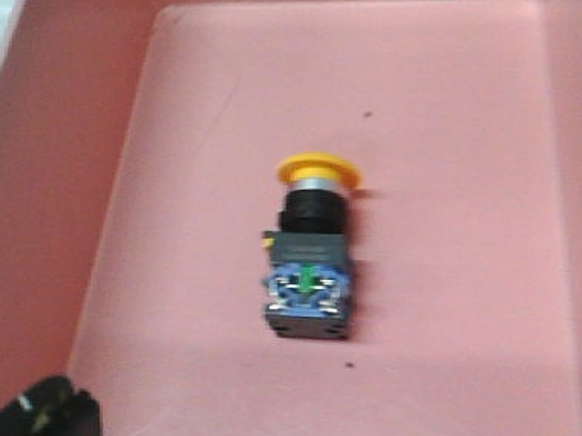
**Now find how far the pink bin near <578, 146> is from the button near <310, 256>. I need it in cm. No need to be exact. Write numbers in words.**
twelve centimetres

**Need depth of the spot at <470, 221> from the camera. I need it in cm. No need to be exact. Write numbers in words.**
thirty-five centimetres

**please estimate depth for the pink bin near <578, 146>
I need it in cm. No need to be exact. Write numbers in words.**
thirty-one centimetres

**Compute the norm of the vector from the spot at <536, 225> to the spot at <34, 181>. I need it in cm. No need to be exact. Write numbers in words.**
twenty-two centimetres

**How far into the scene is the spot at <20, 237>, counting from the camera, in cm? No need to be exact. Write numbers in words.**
thirty-one centimetres

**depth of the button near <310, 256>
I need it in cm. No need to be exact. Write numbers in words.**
thirty-two centimetres

